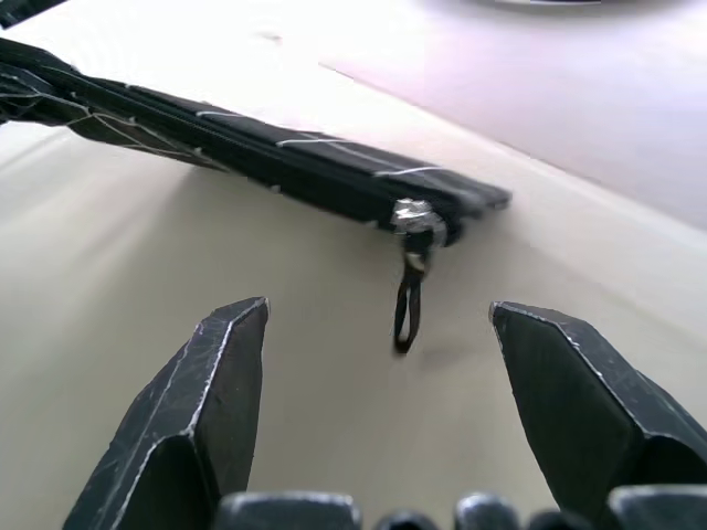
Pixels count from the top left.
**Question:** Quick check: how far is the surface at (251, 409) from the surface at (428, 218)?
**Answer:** around 6.1 cm

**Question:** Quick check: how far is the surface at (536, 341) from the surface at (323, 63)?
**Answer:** around 32.6 cm

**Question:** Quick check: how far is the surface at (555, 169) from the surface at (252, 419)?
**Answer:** around 21.7 cm

